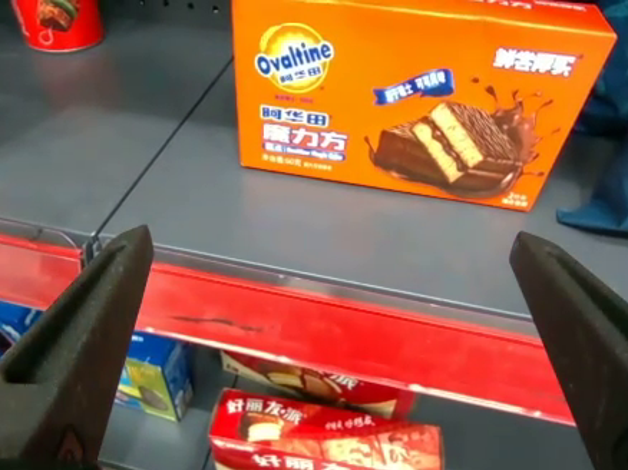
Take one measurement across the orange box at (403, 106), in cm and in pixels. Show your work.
Actual size ≈ 17.9 cm
Opposite edges: (237, 106), (582, 106)
Apparent size = 582 − 237 = 345 px
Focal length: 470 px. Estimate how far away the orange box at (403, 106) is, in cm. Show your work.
Depth = focal length × actual size / apparent size = 470 × 17.9 / 345 = 24.4 cm
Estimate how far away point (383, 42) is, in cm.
22.6
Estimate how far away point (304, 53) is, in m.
0.24
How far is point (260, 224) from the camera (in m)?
0.26
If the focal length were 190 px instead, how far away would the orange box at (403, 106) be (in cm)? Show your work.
Depth = focal length × actual size / apparent size = 190 × 17.9 / 345 = 9.9 cm
